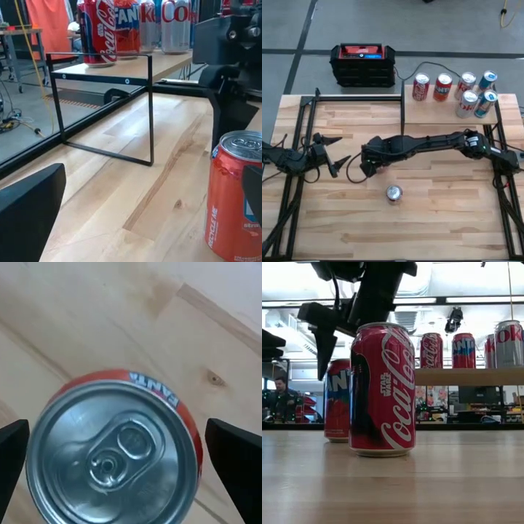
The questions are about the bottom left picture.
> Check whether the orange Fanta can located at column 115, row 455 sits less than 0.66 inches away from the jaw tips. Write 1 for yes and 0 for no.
0
